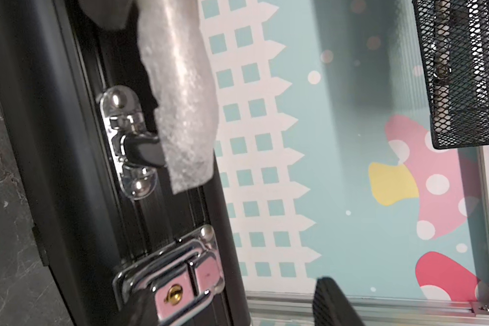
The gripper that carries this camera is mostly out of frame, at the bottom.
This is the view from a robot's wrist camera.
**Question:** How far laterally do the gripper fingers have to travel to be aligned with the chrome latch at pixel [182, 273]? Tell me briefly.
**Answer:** It comes to 1.7cm left.

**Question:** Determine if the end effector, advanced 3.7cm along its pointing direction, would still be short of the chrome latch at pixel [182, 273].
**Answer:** No.

